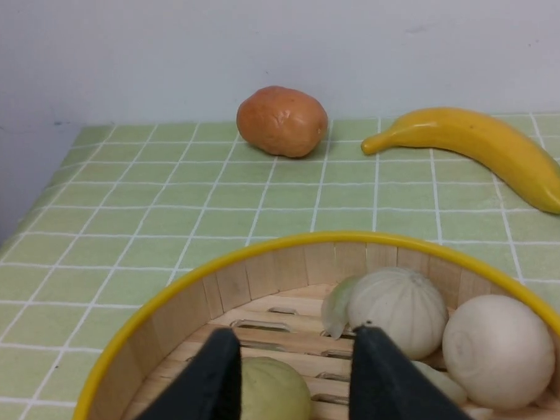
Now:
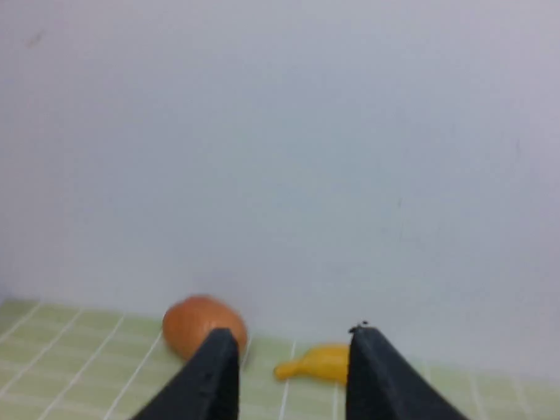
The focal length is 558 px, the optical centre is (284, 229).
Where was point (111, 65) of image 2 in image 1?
out of view
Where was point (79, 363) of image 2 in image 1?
[166, 171]
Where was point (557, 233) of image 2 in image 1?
out of view
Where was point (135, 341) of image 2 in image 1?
[216, 144]
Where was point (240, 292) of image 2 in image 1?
[312, 75]
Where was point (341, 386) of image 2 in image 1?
[436, 149]
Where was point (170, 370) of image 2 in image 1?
[254, 161]
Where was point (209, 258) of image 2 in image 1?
[272, 42]
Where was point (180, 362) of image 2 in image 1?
[264, 155]
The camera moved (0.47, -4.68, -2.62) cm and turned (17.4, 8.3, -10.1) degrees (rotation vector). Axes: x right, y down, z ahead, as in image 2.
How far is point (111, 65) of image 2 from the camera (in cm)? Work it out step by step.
In image 1: out of view, so can't triangulate
Estimated depth ~ 48.6 cm
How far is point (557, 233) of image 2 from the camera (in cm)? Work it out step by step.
In image 1: out of view, so can't triangulate
Estimated depth ~ 53.1 cm
